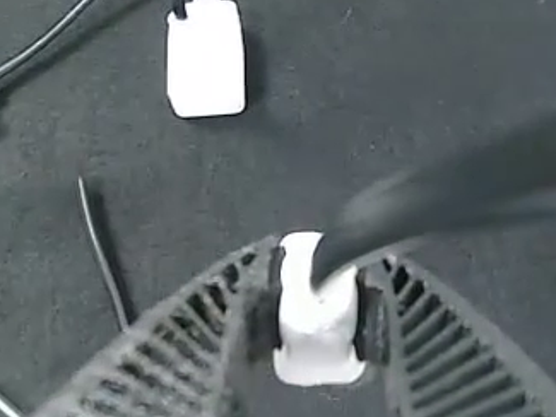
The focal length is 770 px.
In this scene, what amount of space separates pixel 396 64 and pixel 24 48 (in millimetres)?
164

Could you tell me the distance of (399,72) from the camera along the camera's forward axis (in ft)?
1.075

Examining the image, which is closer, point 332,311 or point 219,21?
point 332,311

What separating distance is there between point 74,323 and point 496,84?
0.636 feet

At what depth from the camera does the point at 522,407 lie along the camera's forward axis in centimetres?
9.0

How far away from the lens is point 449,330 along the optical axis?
0.103 metres

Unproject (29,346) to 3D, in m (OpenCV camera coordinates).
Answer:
(-0.091, 0.050, 0.306)

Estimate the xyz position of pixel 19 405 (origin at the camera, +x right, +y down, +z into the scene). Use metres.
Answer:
(-0.092, 0.070, 0.299)

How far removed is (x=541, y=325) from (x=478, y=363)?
20.3cm

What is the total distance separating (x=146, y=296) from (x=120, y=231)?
0.096ft

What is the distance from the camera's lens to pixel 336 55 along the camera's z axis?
33.4 centimetres

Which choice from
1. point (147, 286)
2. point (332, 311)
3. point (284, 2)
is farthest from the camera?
point (284, 2)

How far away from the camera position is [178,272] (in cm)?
30.9

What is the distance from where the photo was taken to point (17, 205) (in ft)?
1.074

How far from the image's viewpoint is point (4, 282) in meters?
0.316

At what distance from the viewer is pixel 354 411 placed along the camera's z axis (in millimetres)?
283

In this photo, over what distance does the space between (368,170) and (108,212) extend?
105 millimetres

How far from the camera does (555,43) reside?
32.6cm

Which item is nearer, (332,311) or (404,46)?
(332,311)

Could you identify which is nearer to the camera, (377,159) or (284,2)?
(377,159)

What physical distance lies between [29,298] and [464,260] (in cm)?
16.6

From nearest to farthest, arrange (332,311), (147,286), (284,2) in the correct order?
1. (332,311)
2. (147,286)
3. (284,2)

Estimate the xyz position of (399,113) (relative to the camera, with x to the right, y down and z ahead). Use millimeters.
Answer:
(51, -40, 321)
